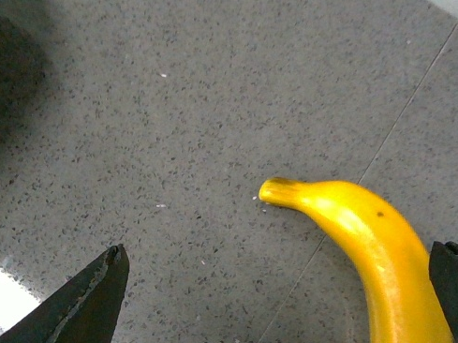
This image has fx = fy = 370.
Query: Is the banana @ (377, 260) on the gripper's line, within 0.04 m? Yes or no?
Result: no
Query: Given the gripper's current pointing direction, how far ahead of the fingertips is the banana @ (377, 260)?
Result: 8 cm
